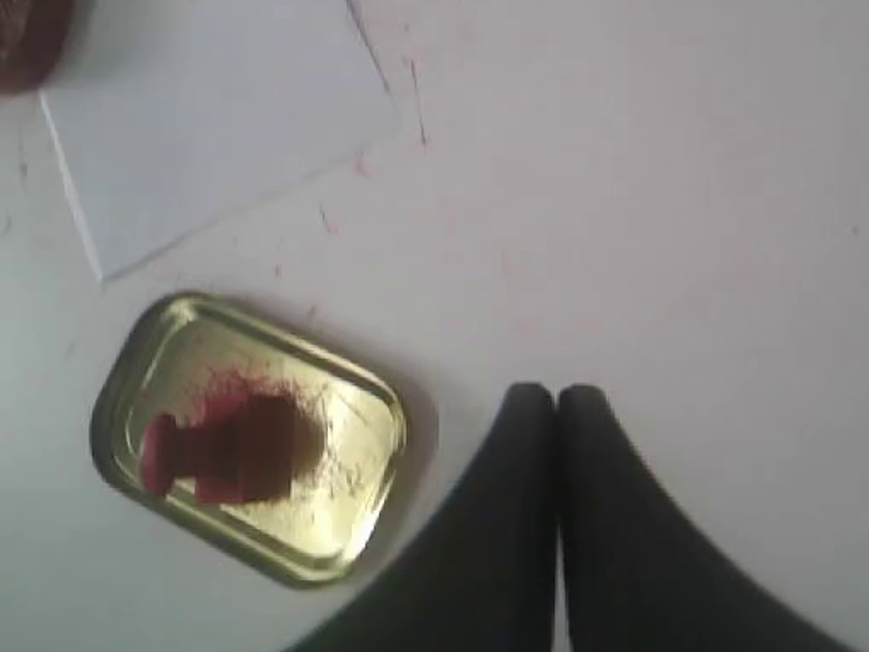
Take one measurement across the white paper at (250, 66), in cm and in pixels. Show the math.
True size ~ 15.0 cm
Endpoints: (62, 161), (352, 16)
Size in pixels = sqrt((352 - 62)**2 + (161 - 16)**2) = 324 px
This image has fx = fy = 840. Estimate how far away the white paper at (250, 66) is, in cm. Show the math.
Depth = focal length * true size / size in pixels = 840 * 15.0 / 324 = 38.9 cm
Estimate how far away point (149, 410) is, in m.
0.34
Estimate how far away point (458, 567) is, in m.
0.07
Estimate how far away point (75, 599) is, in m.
0.34
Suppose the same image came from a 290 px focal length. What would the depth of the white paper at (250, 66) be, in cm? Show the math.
Depth = focal length * true size / size in pixels = 290 * 15.0 / 324 = 13.4 cm
